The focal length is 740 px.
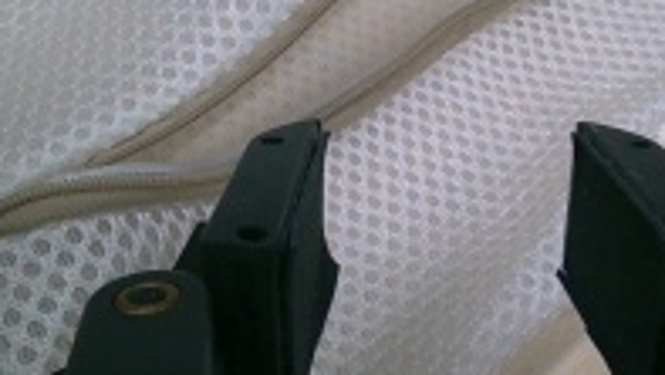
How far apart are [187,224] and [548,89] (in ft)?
0.286

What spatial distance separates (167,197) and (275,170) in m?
0.050

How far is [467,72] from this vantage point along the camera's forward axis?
16.9cm

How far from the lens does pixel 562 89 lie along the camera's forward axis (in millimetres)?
167

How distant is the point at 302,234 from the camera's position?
3.49 inches

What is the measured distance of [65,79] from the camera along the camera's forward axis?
15.4 cm

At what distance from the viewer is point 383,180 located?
6.09 inches

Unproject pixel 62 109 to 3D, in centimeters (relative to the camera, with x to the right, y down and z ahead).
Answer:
(-5.2, -1.5, 14.9)

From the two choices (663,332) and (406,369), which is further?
(406,369)

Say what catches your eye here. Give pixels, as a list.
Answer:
- mesh [450,160]

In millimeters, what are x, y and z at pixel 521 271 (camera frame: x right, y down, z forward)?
(36, 16, 135)

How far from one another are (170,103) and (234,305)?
0.254 feet

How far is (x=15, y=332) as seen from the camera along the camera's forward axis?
12.0 cm

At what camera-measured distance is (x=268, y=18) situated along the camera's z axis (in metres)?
0.152

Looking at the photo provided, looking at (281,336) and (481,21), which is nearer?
(281,336)

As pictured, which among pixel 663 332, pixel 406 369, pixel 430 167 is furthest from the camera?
pixel 430 167

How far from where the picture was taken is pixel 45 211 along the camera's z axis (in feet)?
0.427

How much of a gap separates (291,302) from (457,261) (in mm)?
69
